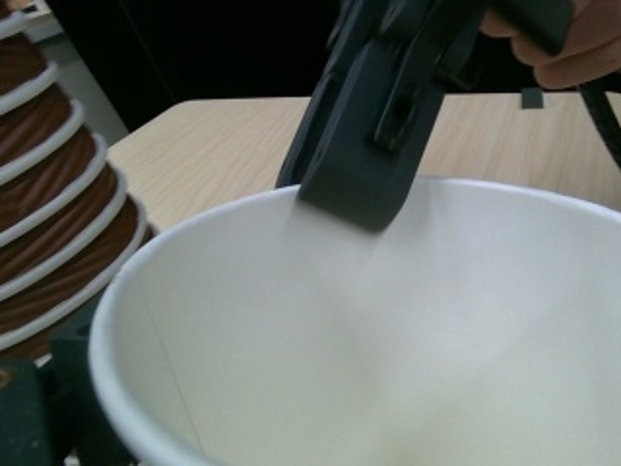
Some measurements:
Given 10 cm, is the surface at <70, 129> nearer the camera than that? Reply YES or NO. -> NO
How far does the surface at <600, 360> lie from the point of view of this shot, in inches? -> 2.8 in
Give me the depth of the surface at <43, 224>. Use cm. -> 13.2 cm
